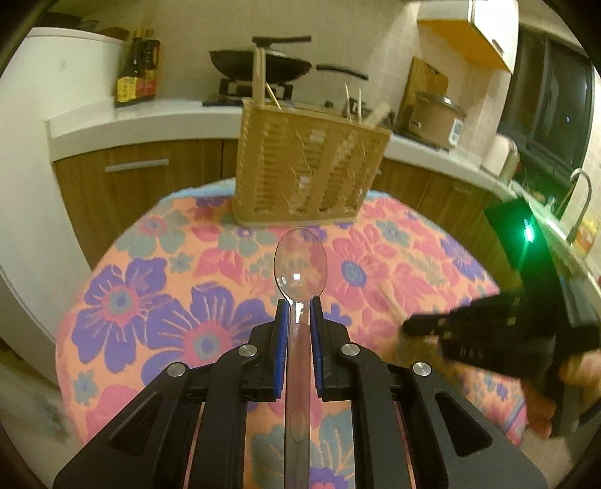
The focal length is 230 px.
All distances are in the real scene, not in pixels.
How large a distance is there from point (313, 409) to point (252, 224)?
8.52 inches

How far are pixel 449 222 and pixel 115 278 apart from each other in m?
1.027

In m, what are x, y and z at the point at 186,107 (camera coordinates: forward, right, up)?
(0.369, -0.237, 0.294)

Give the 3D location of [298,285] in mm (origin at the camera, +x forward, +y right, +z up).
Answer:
(140, -1, -22)

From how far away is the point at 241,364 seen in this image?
0.230ft

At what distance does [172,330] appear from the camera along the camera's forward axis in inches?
6.28

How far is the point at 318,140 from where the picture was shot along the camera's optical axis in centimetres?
23.1

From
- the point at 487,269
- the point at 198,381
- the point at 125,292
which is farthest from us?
the point at 487,269

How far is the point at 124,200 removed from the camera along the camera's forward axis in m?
0.379

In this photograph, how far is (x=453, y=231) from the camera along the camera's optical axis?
868mm

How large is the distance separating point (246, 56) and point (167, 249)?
0.524 metres

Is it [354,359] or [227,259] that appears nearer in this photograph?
[354,359]

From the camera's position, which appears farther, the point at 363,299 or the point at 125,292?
the point at 363,299

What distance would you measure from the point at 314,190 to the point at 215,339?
0.661 ft

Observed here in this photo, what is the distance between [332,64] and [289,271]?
106.7 centimetres

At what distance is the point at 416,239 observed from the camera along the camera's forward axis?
0.353 m

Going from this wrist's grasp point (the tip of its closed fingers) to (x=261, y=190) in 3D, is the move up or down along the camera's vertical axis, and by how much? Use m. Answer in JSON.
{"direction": "up", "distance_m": 0.103}

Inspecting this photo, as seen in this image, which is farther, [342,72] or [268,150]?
[342,72]

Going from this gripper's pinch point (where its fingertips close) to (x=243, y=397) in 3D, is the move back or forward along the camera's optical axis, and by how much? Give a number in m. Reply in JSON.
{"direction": "back", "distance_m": 0.070}

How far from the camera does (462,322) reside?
0.138 m

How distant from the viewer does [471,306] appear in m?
0.166

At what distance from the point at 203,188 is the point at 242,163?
0.128 meters

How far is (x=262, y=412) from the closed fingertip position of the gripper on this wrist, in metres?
0.083

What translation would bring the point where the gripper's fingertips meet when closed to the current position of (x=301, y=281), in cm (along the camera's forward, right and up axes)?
(1.1, 0.1, 1.5)

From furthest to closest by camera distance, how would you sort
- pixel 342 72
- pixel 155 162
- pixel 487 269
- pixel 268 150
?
pixel 487 269
pixel 342 72
pixel 155 162
pixel 268 150

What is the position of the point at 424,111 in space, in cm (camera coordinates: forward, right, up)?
(80.4, 56.6, 63.2)

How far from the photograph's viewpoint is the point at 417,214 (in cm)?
43.1
